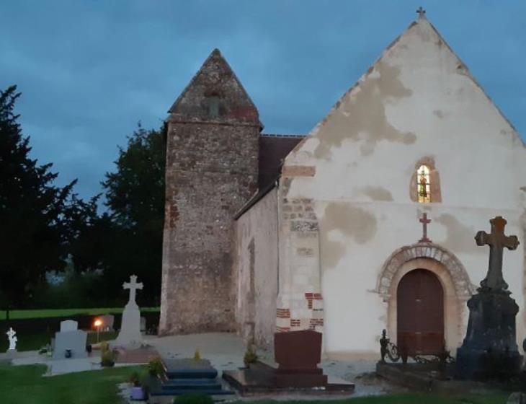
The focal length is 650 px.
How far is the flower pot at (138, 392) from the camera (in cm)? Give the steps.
Edges: (129, 394), (145, 394)
Real size ≈ 26.0 cm
Size in pixels = 145 − 129 = 16 px
Distance from the camera = focal length × real size / size in pixels = 650 × 26.0 / 16 = 1056.2 cm
